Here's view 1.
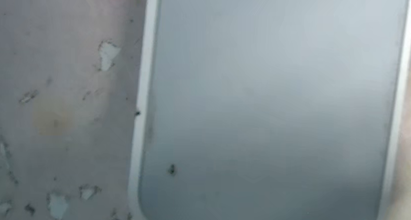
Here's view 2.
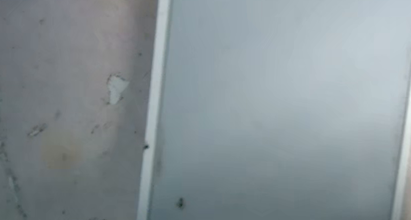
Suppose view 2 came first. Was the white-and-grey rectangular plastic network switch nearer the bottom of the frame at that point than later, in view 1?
Yes.
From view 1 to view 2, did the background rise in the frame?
No.
